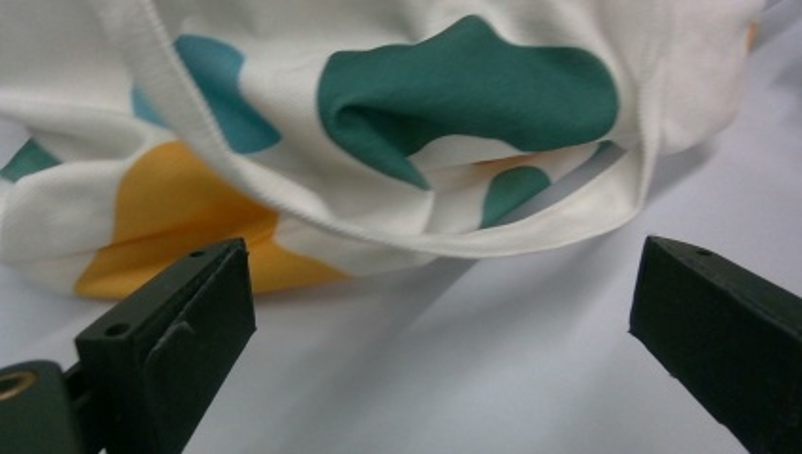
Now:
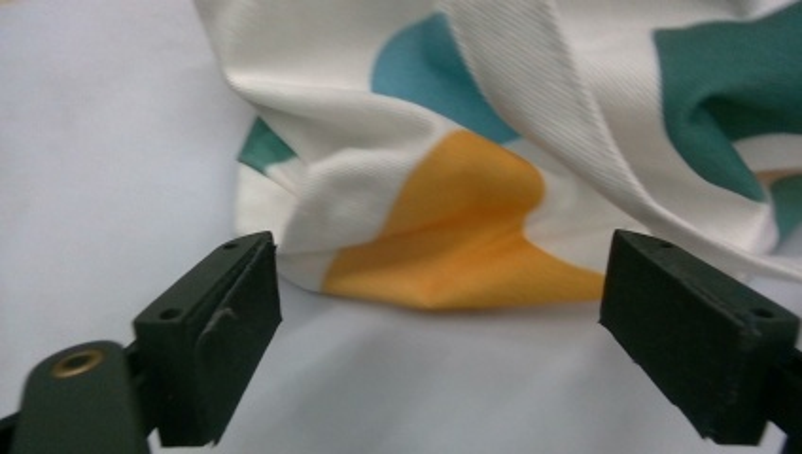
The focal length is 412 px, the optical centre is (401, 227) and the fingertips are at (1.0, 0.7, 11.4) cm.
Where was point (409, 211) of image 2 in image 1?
[140, 215]
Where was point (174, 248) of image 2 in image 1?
out of view
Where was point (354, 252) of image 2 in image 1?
[108, 255]
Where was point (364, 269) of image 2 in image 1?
[118, 271]
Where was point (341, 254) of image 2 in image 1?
[96, 258]
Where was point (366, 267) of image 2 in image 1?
[120, 269]
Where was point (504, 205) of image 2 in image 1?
[245, 204]
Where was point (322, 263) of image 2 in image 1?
[77, 268]
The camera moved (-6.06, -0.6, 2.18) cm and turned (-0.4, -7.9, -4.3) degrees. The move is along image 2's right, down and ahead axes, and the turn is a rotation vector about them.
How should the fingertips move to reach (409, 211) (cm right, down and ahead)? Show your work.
Same point in image 1: (140, 215)
Lens distortion: small
With the camera's turn undone = (140, 215) rotated by (0.4, 7.9, 4.3) degrees = (215, 197)
Parallax in x = 215 - 409 = -194 px
Pixels from centre = 215 - 401 = -186 px
Depth = (focal length · move right - pixels from centre · move ahead) / parallax = (412 · (-6.06) - (-186) · 2.18) / (-194) = (-2496.72 - (-405.48)) / (-194) = -2091.24 / (-194) = 10.8 cm
Right of the camera = (x - centre x) · depth / focal length = (409 - 401) · 10.8 / 412 = 0.2 cm
Down from the camera = (y - centre y) · depth / focal length = (211 - 227) · 10.8 / 412 = -0.4 cm
From the fingertips = (right, down, depth) - fingertips = (0.2, -0.4, 10.8) - (1.0, 0.7, 11.4) = (-0.8, -1.1, -0.6) cm
Would the fingertips close on that exact spot? maybe
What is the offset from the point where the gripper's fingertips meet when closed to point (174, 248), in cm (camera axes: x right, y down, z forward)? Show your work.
Same point in image 1: out of view, so can't triangulate
Depth by eye ≈ 15.9 cm
Right of the camera = (x - centre x) · depth / focal length = (174 - 401) · 15.9 / 412 = -8.8 cm
Down from the camera = (y - centre y) · depth / focal length = (248 - 227) · 15.9 / 412 = 0.8 cm
From the fingertips = (right, down, depth) - fingertips = (-8.8, 0.8, 15.9) - (1.0, 0.7, 11.4) = (-9.8, 0.1, 4.5) cm
Would the fingertips close on that exact spot? no
